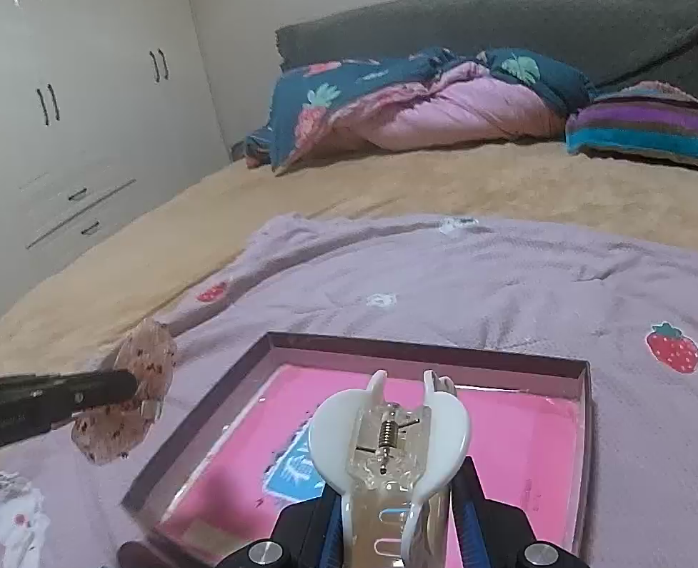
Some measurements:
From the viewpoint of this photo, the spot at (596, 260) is 47.9 centimetres away.
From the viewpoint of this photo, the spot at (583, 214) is 63.8 centimetres away.
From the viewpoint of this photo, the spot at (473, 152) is 112.5 centimetres away.
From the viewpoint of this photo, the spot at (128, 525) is 28.9 centimetres away.
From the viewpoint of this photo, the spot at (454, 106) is 117.2 centimetres away.
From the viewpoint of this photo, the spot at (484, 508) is 8.5 centimetres away.
